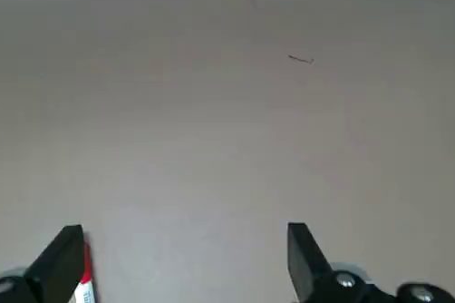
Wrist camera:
end effector approach distance the red-capped white marker located at (x=86, y=288): 12.2 cm.
claw alignment to the red-capped white marker located at (x=86, y=288): Left 9.3 cm, then down 11.4 cm.
